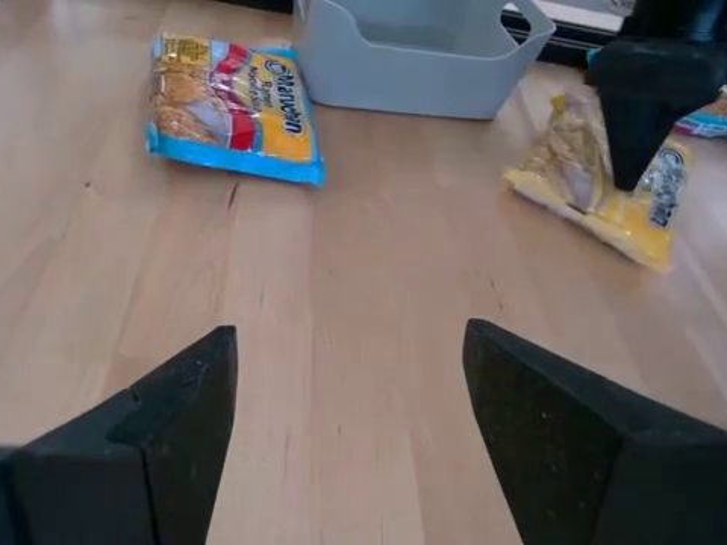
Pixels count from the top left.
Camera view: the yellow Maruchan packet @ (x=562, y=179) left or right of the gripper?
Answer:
Right
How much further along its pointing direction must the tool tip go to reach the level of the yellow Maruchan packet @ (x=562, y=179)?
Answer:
10.3 inches
